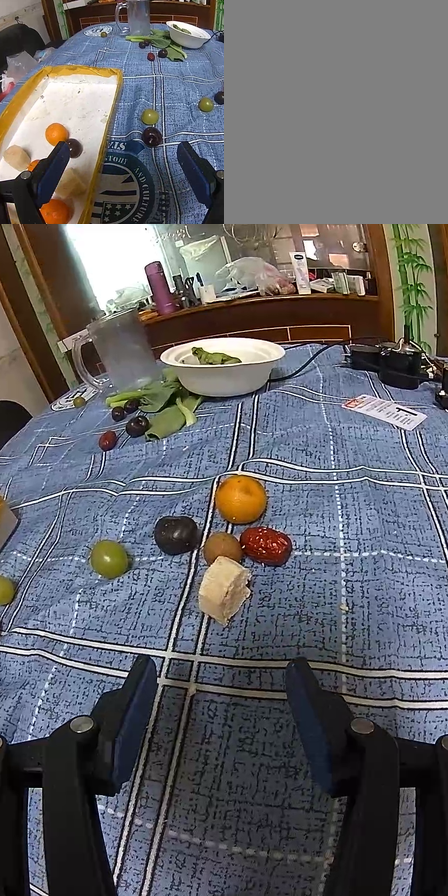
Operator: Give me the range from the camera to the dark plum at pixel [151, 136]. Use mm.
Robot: 191
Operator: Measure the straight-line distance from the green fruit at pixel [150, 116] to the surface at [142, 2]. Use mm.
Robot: 399
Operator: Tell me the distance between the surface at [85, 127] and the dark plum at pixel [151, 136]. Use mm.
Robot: 107
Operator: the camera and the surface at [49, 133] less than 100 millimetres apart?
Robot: No.
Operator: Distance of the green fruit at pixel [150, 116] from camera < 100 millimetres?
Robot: No.
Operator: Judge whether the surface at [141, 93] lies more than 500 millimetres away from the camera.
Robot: No.
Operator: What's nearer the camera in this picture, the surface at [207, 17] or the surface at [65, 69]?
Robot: surface at [65, 69]
